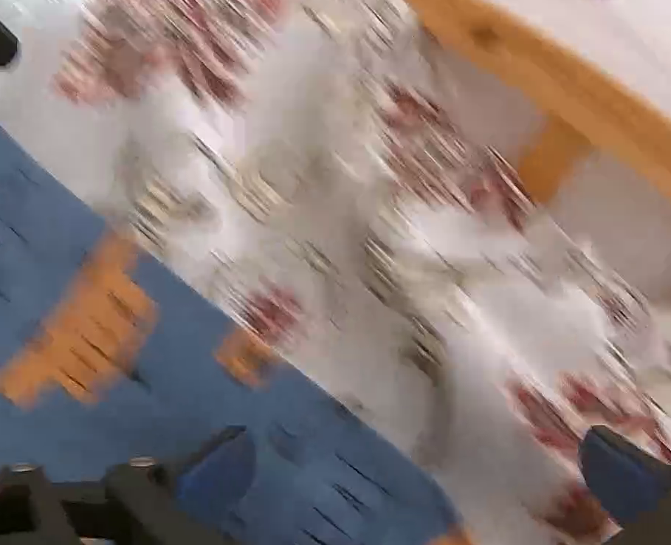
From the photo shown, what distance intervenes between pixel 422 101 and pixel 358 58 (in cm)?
8.4

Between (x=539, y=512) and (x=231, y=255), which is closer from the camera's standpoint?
(x=539, y=512)

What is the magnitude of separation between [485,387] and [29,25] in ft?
1.115

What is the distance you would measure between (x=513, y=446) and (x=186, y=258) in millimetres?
148

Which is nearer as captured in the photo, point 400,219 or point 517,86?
point 400,219

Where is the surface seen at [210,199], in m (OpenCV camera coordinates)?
(-0.058, -0.034, 0.249)

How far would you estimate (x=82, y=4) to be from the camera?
1.001 ft

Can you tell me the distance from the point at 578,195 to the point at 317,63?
9.95 inches

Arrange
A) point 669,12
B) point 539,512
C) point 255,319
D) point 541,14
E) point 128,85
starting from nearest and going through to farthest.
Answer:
point 539,512 → point 255,319 → point 128,85 → point 669,12 → point 541,14

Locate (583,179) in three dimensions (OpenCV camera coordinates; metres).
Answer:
(0.210, -0.082, 0.437)

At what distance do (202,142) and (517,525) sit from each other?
22.2cm

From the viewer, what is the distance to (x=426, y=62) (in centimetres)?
43.8

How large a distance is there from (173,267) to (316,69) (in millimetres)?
181

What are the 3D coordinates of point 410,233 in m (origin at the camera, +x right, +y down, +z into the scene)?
(0.032, -0.017, 0.241)

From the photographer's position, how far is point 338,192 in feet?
0.872

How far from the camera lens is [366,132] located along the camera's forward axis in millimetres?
281

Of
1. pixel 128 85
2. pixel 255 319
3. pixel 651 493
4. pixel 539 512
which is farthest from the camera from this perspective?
pixel 128 85

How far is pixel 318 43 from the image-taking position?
361 millimetres

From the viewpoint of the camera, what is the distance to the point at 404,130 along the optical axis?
0.325 m

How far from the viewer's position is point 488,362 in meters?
0.204

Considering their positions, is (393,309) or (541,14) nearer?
(393,309)

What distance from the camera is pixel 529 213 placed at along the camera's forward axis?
42.0 cm

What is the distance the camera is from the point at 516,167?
466 mm
